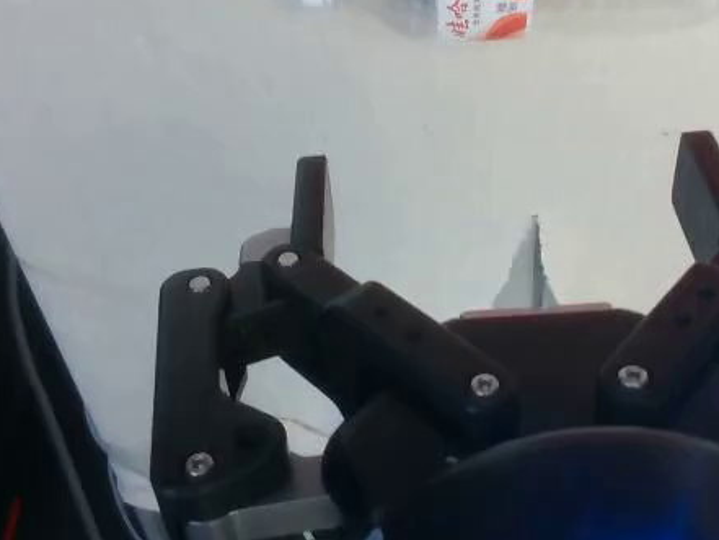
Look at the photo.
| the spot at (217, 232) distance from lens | 71cm. |
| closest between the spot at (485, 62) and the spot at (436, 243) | The spot at (485, 62). |
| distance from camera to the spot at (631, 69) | 60cm. |
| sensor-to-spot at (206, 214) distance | 70cm. |
